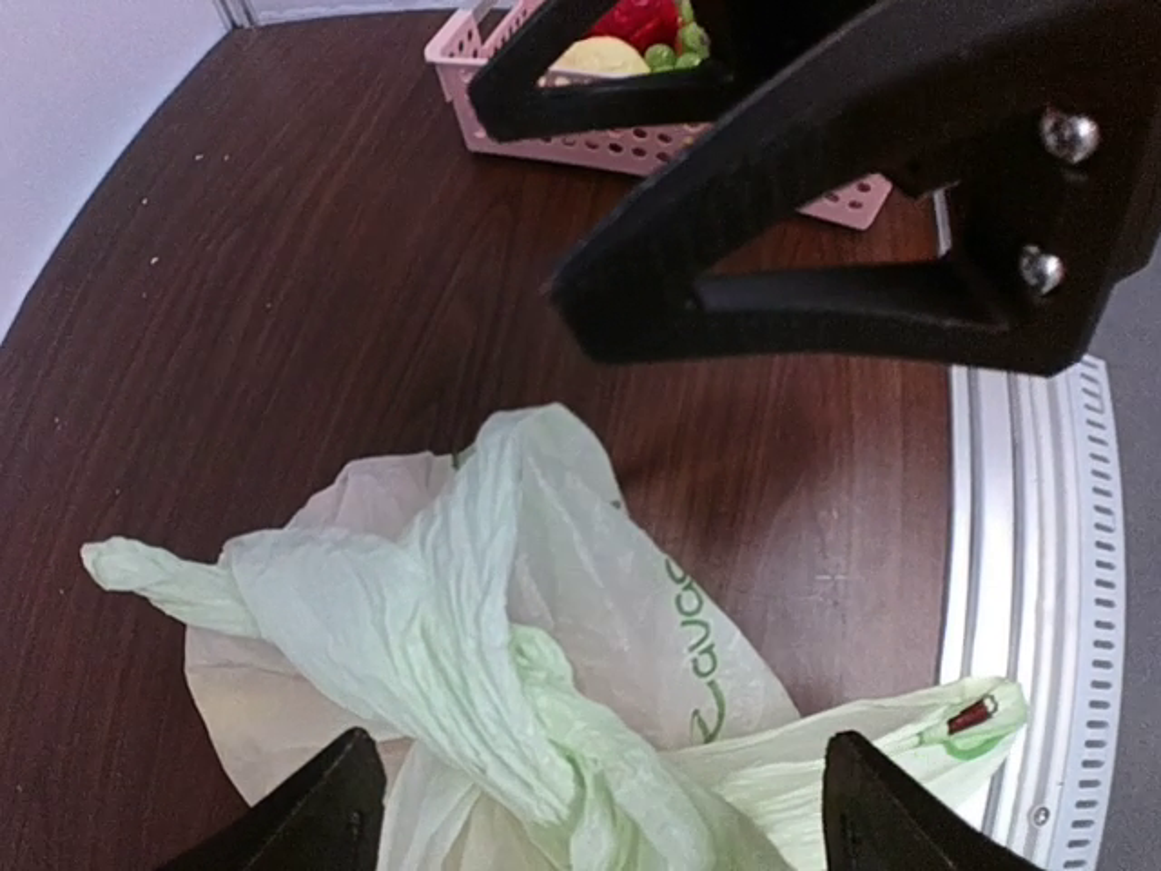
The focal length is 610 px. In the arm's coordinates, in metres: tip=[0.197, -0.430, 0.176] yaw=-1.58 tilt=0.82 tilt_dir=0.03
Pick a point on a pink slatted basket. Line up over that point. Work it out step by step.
Pink slatted basket: at (458, 53)
Going straight down, the gripper lands at: (616, 724)
Error right in the picture ≈ -0.094 m
Error up in the picture ≈ 0.364 m
Picture right, in the arm's axes = (cos(yaw), sin(yaw)) = (cos(-1.58), sin(-1.58)) = (-0.009, -1.000)
Picture up, in the arm's axes = (-sin(yaw), cos(yaw)) = (1.000, -0.009)
Move = error right · picture right + error up · picture up = -0.094 · (-0.009, -1.000) + 0.364 · (1.000, -0.009) = (0.365, 0.091) m
New position = tip + move = (0.197, -0.430) + (0.365, 0.091) = (0.562, -0.339) m
Length of the move = √(0.365² + 0.091²) = 0.376 m
Lined up before the move (within 0.02 m)? 0.376 ≥ 0.02, so no
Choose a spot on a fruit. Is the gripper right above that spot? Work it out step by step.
Fruit: at (603, 55)
Going straight down, the gripper lands at: (616, 724)
Error right in the picture ≈ -0.004 m
Error up in the picture ≈ 0.345 m
Picture right, in the arm's axes = (cos(yaw), sin(yaw)) = (cos(-1.58), sin(-1.58)) = (-0.009, -1.000)
Picture up, in the arm's axes = (-sin(yaw), cos(yaw)) = (1.000, -0.009)
Move = error right · picture right + error up · picture up = -0.004 · (-0.009, -1.000) + 0.345 · (1.000, -0.009) = (0.345, 0.001) m
New position = tip + move = (0.197, -0.430) + (0.345, 0.001) = (0.542, -0.429) m
Length of the move = √(0.345² + 0.001²) = 0.345 m
Lined up (within 0.02 m)? 0.345 ≥ 0.02, so no
